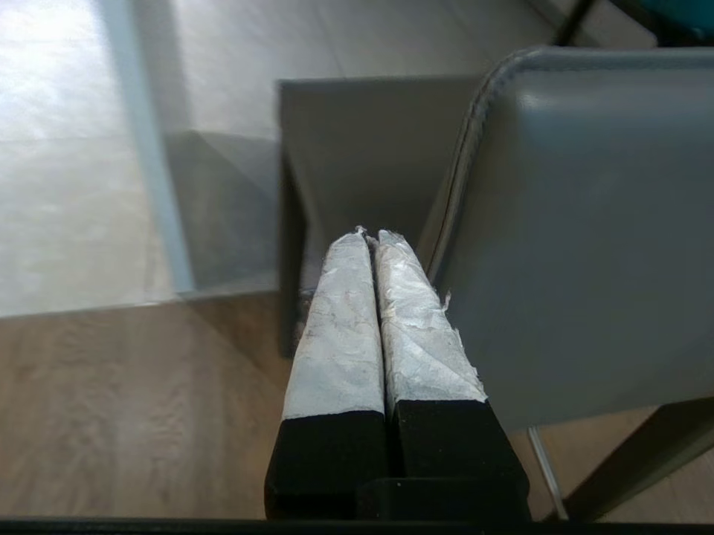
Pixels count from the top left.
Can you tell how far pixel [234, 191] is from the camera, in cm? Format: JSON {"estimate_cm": 126.2}
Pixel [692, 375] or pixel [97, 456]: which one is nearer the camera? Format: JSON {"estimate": "pixel [692, 375]"}
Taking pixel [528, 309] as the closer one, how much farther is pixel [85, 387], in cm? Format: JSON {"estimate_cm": 65.9}
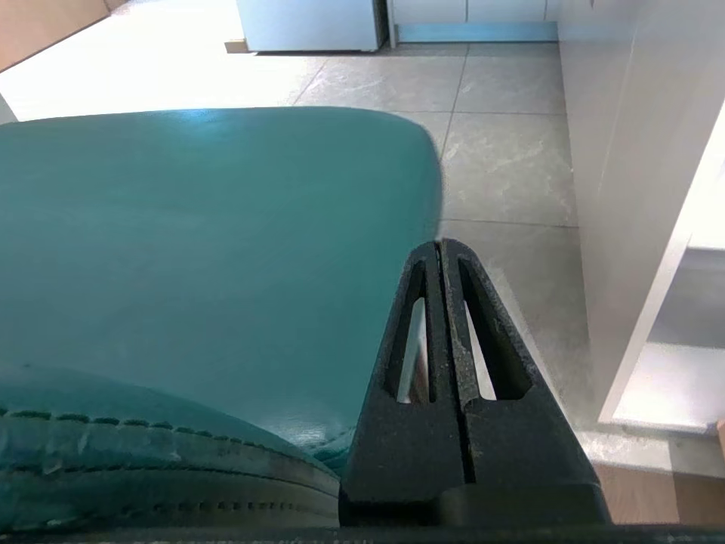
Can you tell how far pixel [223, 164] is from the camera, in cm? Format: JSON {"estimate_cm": 33.8}
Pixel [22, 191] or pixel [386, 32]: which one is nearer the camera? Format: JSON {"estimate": "pixel [22, 191]"}
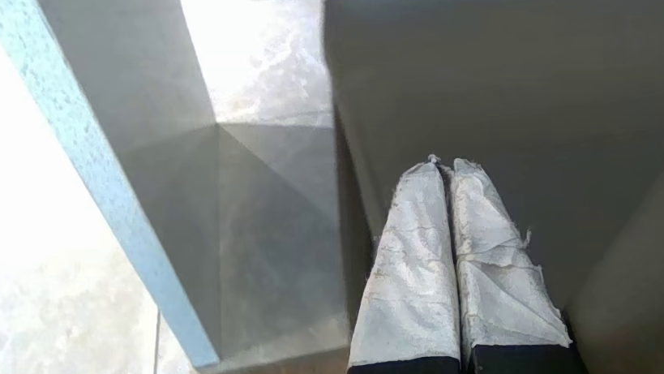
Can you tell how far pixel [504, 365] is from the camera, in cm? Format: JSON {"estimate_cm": 7.6}
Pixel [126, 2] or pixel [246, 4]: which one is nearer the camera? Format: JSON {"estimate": "pixel [126, 2]"}
